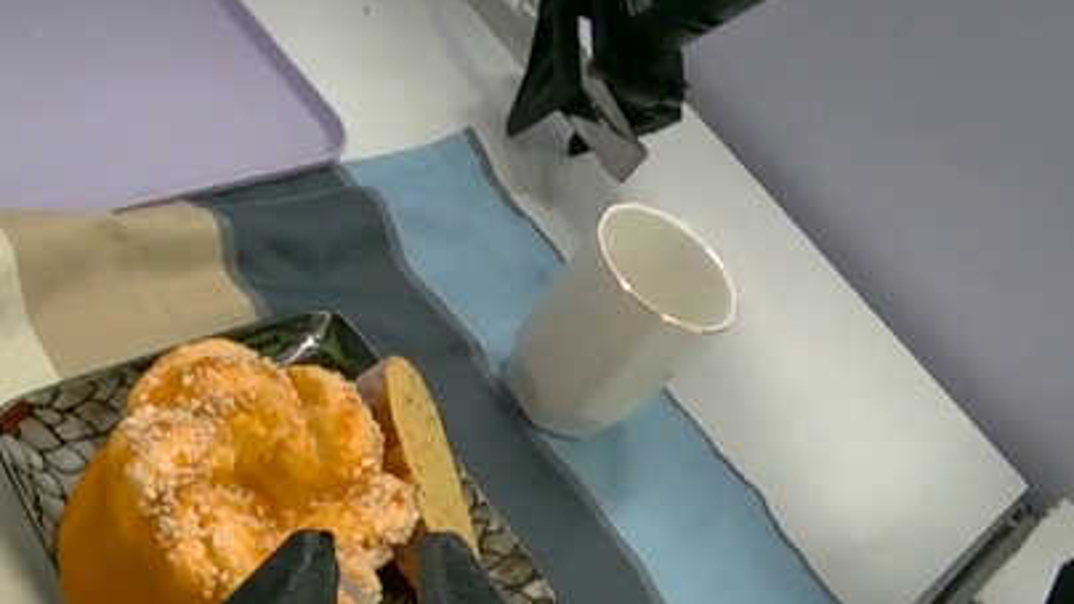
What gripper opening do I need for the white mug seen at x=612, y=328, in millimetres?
75 millimetres.
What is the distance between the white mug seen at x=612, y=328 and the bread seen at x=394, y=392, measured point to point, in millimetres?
125 millimetres.
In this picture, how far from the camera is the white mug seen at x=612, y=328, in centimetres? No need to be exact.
50 centimetres.
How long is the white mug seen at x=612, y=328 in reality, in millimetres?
127 millimetres.
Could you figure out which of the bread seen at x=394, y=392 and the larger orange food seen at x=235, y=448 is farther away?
The bread.
